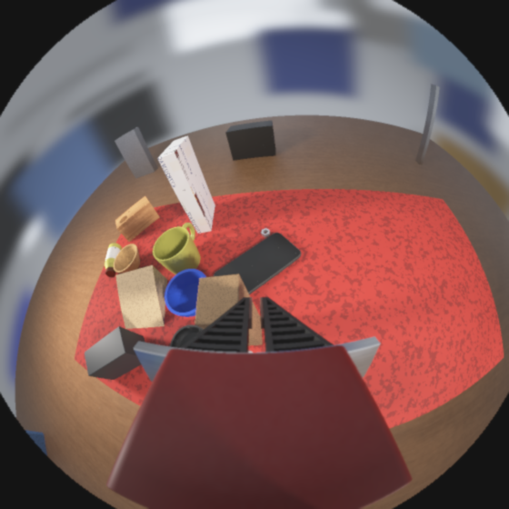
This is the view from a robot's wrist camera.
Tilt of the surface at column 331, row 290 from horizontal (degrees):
0
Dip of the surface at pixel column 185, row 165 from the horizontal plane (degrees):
89
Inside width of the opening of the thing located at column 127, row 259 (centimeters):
7.6
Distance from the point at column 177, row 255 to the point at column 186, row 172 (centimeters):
15.5
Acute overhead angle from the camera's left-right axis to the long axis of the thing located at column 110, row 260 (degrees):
70
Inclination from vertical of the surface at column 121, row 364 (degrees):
0
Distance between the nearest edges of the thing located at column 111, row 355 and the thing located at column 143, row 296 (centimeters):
1.7
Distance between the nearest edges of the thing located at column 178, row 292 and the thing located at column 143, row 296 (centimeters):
2.5
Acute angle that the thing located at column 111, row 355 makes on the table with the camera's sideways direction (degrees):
35
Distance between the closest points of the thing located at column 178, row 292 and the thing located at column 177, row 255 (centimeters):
1.2
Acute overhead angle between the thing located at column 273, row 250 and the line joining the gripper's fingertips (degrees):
34
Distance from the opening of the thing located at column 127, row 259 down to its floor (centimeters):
3.5
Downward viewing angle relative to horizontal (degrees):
53
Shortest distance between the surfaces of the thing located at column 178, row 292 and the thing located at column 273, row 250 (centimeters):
1.5
